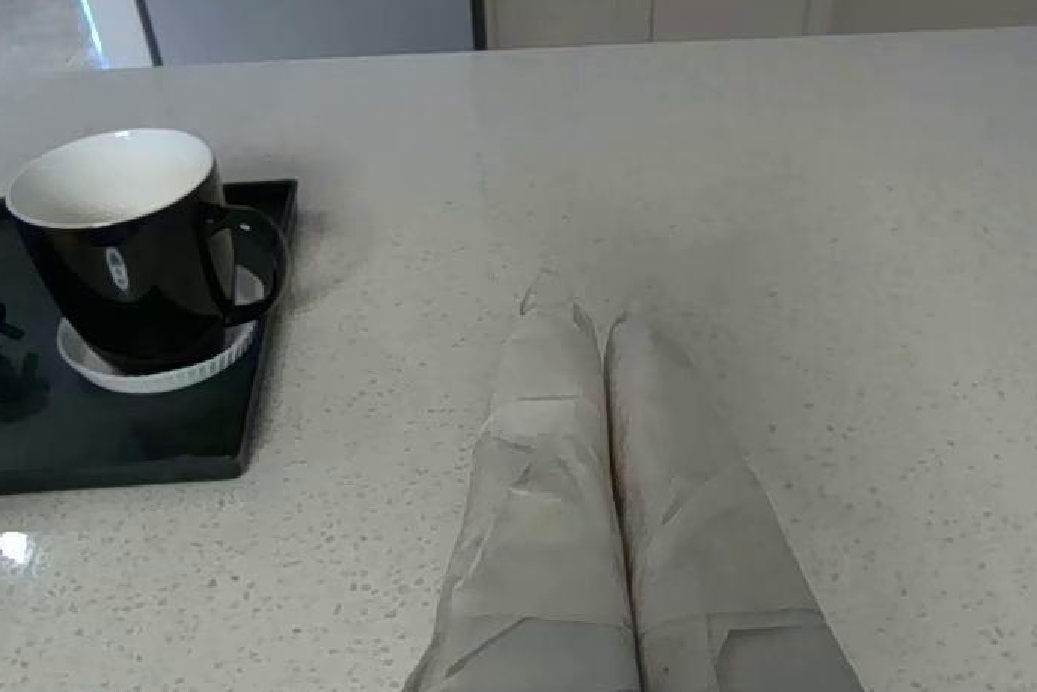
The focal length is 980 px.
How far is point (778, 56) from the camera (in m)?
0.69
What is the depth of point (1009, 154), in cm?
58.2
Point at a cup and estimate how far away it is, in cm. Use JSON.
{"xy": [80, 196], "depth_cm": 43.1}
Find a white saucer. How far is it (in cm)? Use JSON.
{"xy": [168, 380], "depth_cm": 44.3}
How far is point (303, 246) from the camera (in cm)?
52.9
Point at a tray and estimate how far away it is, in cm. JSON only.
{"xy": [73, 437], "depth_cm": 42.5}
